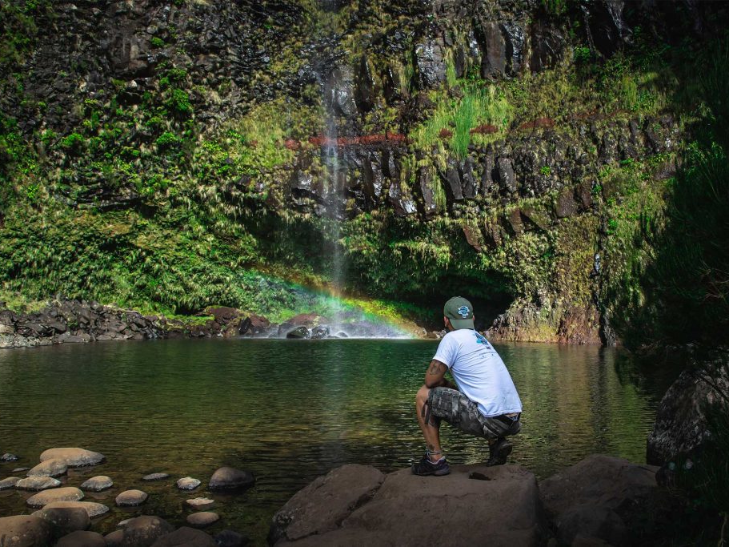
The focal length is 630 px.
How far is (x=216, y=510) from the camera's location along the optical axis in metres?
7.13

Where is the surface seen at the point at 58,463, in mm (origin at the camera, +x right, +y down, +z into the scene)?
(-4166, 2578, 8552)

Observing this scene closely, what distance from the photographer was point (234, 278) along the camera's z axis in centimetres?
4305

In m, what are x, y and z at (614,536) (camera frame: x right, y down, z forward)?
(2.17, 2.28, 5.50)

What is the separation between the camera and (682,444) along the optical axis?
7.30 metres

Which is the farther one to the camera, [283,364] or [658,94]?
[658,94]

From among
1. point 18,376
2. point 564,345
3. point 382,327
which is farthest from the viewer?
point 382,327

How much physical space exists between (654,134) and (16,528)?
116 feet

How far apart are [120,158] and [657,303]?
39708mm

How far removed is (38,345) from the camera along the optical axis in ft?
99.2

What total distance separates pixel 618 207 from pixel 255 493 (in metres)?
30.7

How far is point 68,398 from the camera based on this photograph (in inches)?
562

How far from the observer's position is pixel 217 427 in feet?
37.0

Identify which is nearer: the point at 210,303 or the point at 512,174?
the point at 512,174

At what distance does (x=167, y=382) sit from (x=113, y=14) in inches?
1273

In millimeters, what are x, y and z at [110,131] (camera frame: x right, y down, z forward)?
(-16091, -8954, 39806)

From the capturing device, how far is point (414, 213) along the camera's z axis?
37.7 meters

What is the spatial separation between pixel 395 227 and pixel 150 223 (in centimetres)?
1608

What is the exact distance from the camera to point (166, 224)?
4143 cm

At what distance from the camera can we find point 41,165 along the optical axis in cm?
3893

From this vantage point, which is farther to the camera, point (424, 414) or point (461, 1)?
point (461, 1)

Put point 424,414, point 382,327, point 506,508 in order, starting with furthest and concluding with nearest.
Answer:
point 382,327
point 424,414
point 506,508

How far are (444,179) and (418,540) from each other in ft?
108
